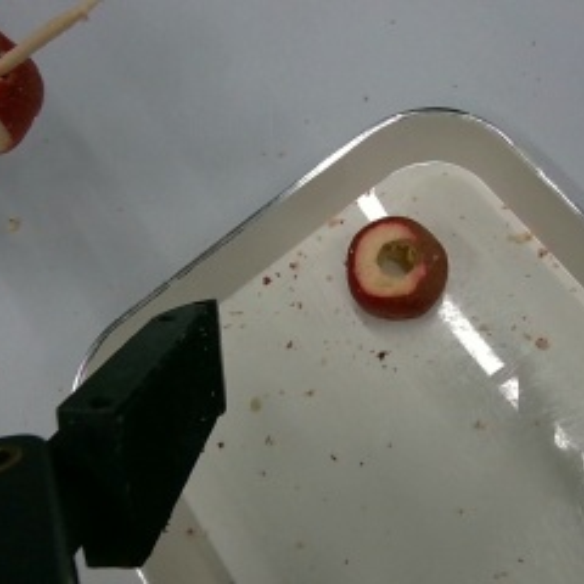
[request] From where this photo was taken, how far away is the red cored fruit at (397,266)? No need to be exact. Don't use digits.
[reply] One hundred forty-five millimetres
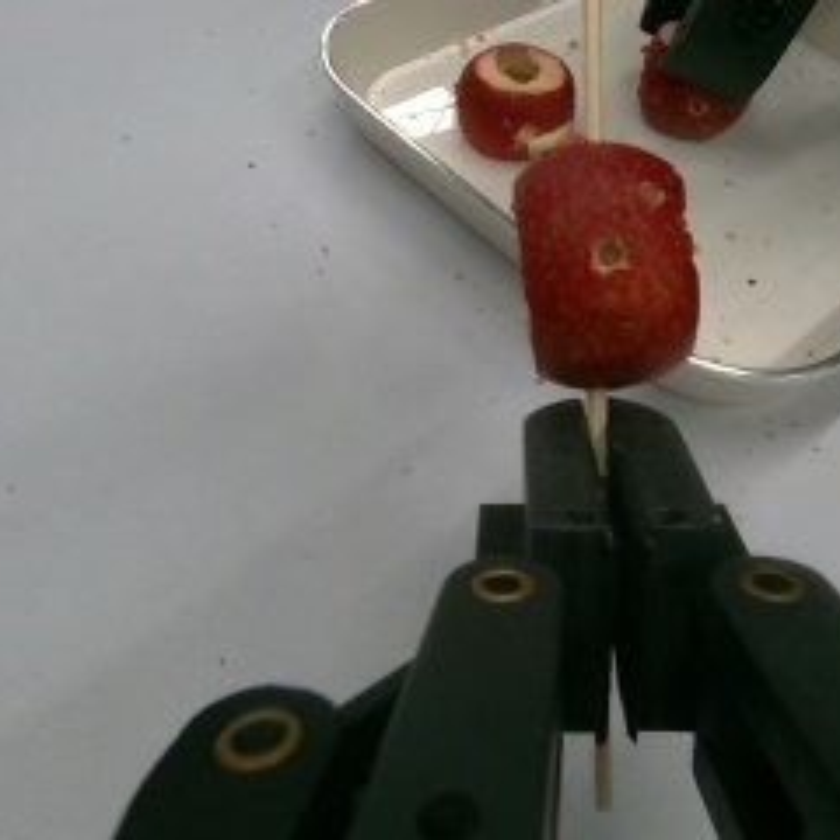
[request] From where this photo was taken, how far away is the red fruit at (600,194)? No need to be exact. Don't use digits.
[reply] Seventy-five millimetres
